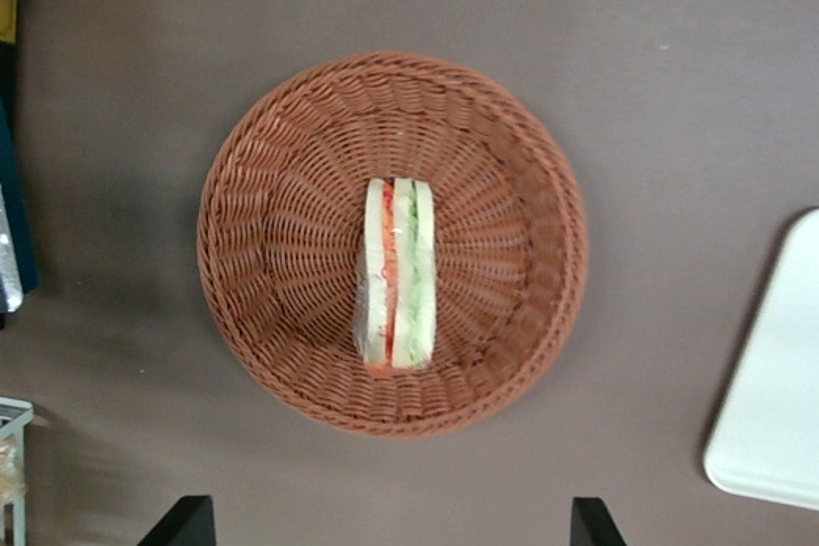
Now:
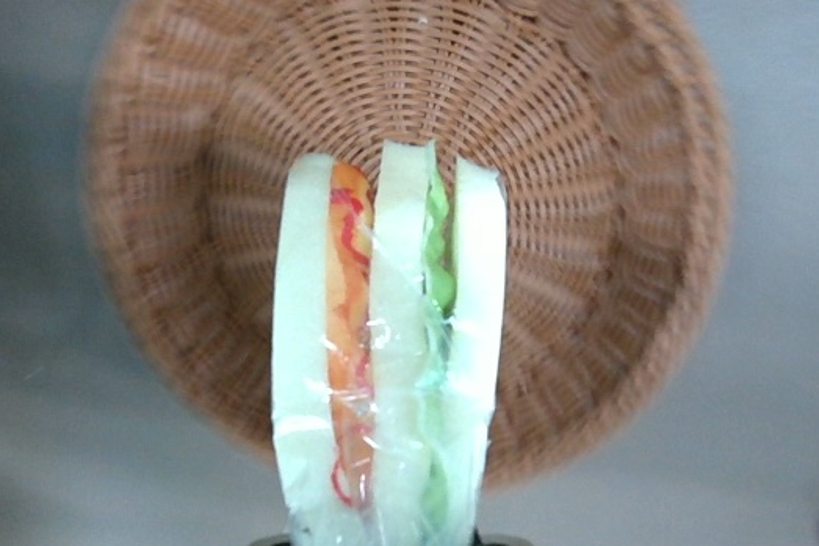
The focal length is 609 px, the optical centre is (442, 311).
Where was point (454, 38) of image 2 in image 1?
[419, 143]
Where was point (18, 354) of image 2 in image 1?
[133, 356]
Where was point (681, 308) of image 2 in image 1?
[565, 301]
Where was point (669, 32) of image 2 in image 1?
[540, 140]
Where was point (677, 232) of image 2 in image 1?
[559, 254]
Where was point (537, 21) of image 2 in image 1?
[469, 131]
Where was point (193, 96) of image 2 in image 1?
[259, 183]
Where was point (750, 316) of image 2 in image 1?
[624, 308]
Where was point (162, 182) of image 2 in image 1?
[240, 236]
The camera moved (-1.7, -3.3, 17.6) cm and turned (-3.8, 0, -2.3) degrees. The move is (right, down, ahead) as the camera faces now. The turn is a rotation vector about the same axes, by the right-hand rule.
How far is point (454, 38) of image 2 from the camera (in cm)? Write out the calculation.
In image 1: (419, 143)
Lens distortion: small
Corrected for the turn = (419, 143) rotated by (3.8, 0, 2.3) degrees = (426, 98)
Shift in y = 98 - 38 = 60 px
Pixels from centre = 98 - 311 = -213 px
Depth = (focal length · move down - pixels from centre · move ahead) / shift = (609 · (-3.3) - (-213) · 17.6) / 60 = (-2009.7 - (-3748.8)) / 60 = 1739.1 / 60 = 29.0 cm
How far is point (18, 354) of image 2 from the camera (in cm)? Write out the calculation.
In image 1: (133, 356)
Lens distortion: small
Corrected for the turn = (133, 356) rotated by (3.8, 0, 2.3) degrees = (133, 303)
Shift in x = 133 - 18 = 115 px
Pixels from centre = 133 - 442 = -309 px
Depth = (focal length · move right - pixels from centre · move ahead) / shift = (609 · (-1.7) - (-309) · 17.6) / 115 = (-1035.3 - (-5438.4)) / 115 = 4403.1 / 115 = 38.3 cm
